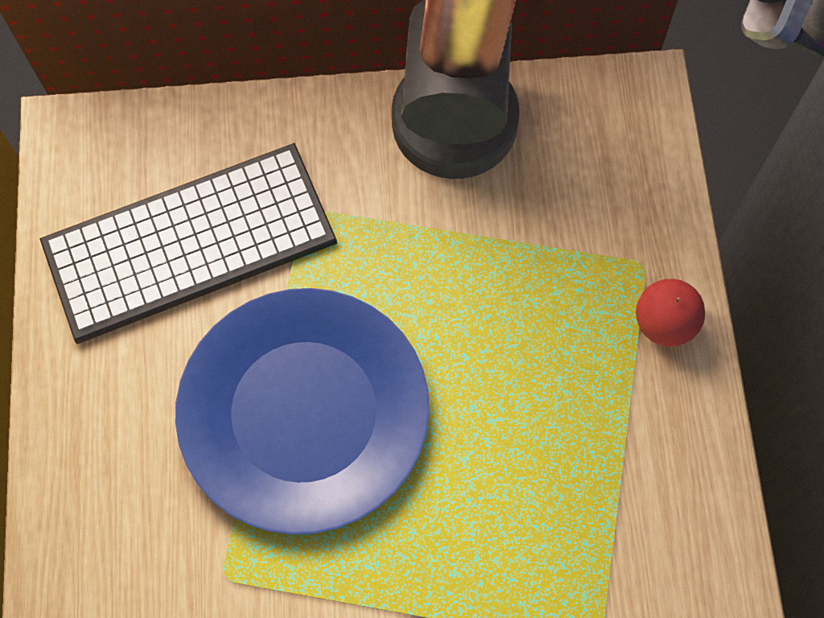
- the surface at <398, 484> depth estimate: 4 feet
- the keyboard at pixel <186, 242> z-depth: 4 feet
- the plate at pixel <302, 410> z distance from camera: 4 feet
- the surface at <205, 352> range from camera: 4 feet
